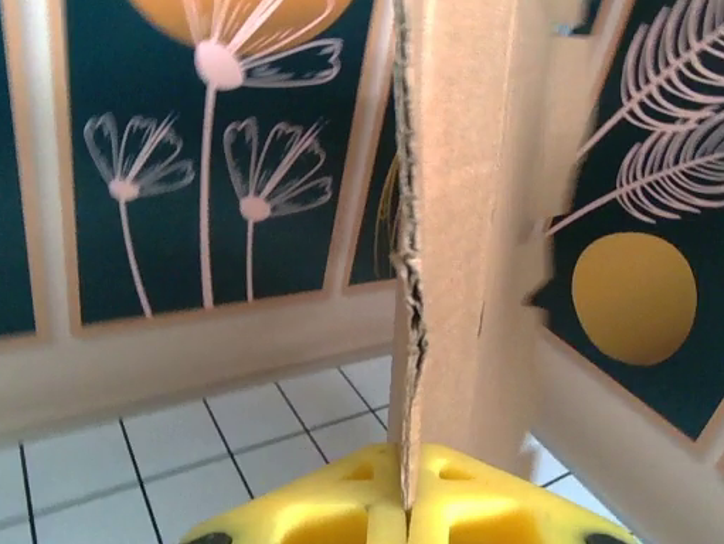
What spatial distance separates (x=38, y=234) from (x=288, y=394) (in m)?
0.361

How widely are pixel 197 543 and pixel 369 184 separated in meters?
0.705

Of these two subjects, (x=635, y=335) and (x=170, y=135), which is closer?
(x=170, y=135)

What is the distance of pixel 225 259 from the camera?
2.286 ft

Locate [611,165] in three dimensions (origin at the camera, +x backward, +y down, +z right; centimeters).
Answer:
(-71.9, -14.1, 32.9)

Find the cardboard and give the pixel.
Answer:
(459, 210)

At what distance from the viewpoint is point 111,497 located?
0.590 m

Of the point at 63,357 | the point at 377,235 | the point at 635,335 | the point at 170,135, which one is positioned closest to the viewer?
the point at 170,135

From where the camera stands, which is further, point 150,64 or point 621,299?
point 621,299

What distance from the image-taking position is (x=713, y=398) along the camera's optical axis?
0.637m

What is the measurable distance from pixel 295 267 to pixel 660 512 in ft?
1.875

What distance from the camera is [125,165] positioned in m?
0.578

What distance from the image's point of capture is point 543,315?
0.839 meters

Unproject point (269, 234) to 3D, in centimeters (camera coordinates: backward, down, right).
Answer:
(-71.1, -4.7, -11.5)

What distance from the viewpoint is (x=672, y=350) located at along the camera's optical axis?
0.673 metres

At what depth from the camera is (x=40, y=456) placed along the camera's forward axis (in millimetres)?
618

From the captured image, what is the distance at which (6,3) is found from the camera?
465 millimetres

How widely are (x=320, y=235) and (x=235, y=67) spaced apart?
248mm
